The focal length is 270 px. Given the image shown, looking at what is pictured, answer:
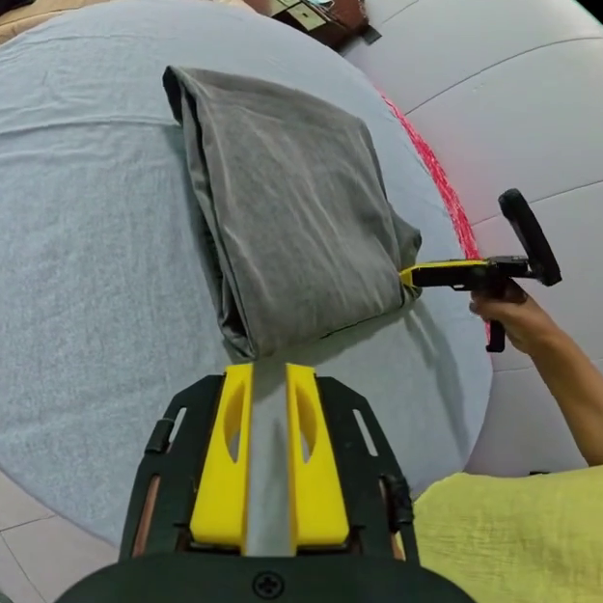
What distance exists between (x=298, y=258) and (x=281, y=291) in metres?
0.04

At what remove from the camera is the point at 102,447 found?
12.3 cm

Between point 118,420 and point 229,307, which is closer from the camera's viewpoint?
point 118,420

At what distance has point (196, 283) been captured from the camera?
0.20 metres

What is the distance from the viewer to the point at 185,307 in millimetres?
193

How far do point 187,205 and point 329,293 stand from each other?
146 millimetres

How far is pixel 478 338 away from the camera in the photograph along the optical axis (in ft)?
2.01

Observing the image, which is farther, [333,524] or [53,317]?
[53,317]

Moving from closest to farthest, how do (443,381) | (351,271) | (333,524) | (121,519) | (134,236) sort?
1. (333,524)
2. (121,519)
3. (134,236)
4. (351,271)
5. (443,381)

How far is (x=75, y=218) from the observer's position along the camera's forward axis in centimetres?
16.0

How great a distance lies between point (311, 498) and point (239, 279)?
0.16 meters

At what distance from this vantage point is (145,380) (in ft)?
0.52

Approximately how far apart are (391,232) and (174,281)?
0.901ft

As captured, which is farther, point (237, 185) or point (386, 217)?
point (386, 217)

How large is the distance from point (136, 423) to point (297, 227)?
0.20 metres

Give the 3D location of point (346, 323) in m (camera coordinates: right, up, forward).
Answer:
(0.044, -0.020, 0.262)

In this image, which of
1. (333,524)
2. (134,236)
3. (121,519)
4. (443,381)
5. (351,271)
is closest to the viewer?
(333,524)

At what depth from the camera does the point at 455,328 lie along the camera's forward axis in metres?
0.52

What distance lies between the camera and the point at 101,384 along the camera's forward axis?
0.14 metres

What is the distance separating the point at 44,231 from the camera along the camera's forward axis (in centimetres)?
14.2

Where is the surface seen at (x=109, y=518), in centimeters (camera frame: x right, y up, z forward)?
(-12.3, -13.2, 10.5)

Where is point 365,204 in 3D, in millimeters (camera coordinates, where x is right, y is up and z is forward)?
(79, 122, 330)

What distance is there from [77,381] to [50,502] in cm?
8.3
